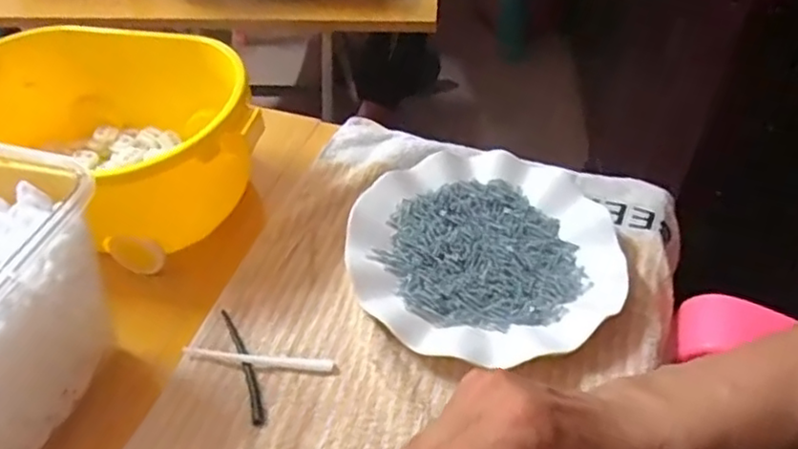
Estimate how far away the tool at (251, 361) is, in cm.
40.8
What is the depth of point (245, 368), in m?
0.404
